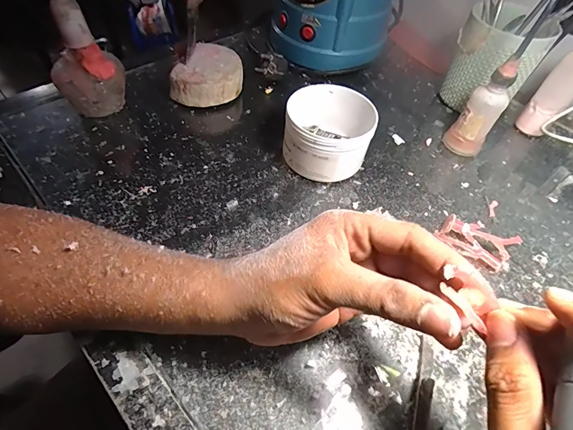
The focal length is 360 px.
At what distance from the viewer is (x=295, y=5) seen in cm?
46.0

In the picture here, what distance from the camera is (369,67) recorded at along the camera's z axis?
0.544 meters

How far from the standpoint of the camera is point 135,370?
0.830 ft

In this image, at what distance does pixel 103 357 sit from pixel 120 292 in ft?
0.247

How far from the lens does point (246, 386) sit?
252 mm

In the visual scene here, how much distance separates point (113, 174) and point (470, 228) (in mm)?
359

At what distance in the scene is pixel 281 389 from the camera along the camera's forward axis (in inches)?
9.98

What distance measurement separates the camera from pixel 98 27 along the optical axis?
32.36 inches

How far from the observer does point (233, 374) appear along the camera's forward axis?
0.838 ft

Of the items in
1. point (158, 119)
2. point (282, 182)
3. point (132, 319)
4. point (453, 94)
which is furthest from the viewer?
point (453, 94)

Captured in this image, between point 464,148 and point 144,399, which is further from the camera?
point 464,148

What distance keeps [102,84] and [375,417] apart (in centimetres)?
41.1

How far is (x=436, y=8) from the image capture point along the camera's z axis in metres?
0.577

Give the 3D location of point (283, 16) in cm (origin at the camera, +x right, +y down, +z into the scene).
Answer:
(-0.4, -26.8, 48.1)

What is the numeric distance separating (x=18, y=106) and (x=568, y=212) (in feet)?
2.112

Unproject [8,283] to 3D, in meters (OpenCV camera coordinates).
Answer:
(-0.175, 0.043, 0.218)

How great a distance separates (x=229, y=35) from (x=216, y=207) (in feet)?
1.144

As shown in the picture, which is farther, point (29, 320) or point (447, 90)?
point (447, 90)

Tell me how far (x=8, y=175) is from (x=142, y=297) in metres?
0.262

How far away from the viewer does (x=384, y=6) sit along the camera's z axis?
18.66 inches

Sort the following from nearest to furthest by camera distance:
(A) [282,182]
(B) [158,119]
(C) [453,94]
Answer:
(A) [282,182] → (B) [158,119] → (C) [453,94]

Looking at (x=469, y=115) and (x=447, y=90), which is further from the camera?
(x=447, y=90)

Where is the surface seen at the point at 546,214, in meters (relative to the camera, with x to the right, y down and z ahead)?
(0.275, 0.000, 0.388)
